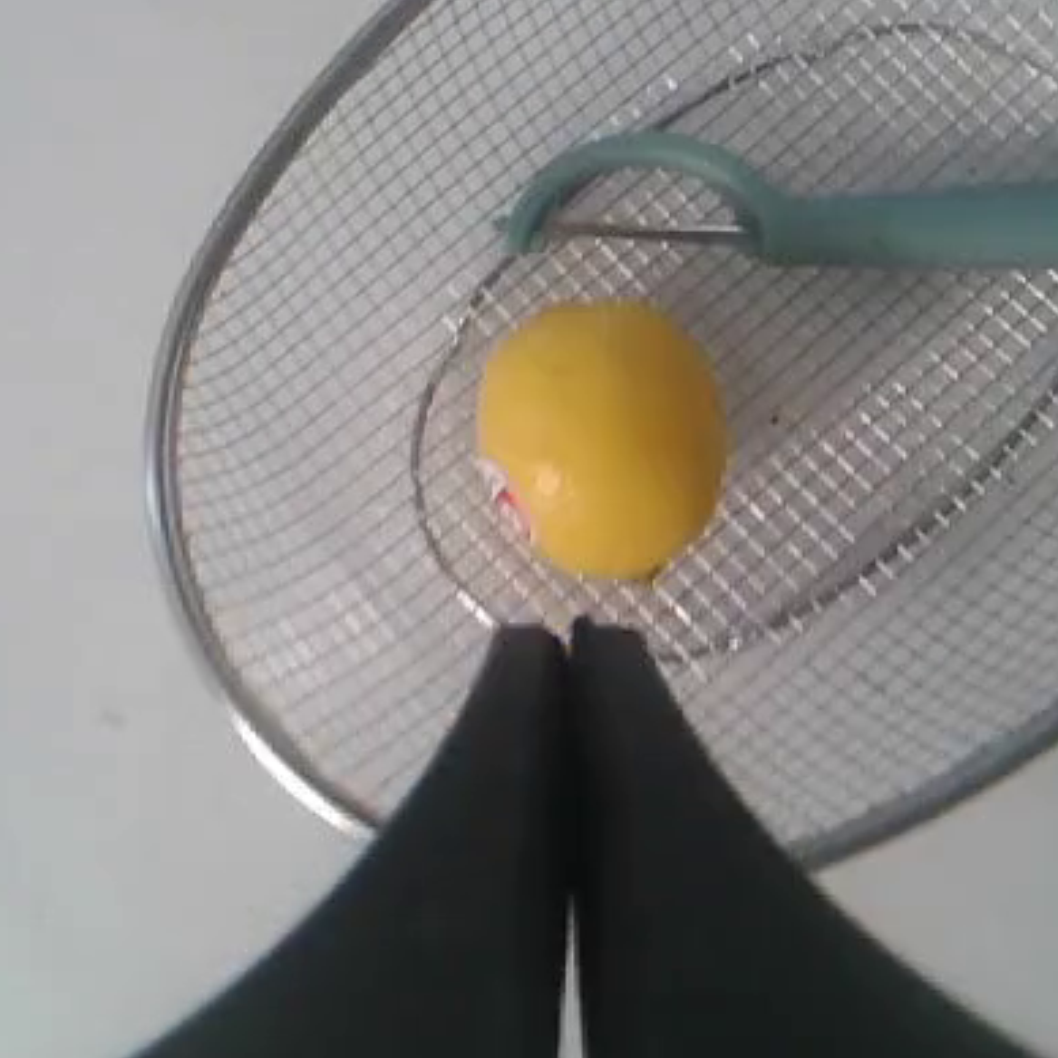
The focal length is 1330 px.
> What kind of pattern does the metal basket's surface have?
It has a criss-cross grid of thin wires forming a fine mesh.
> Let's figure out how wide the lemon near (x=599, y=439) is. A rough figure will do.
6 cm
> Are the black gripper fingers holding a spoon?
No, they aren't.
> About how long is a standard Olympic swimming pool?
An Olympic swimming pool is 50 metres long.
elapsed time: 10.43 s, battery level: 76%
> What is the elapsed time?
10.43 s
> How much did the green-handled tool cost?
I can't tell its price from a photo.
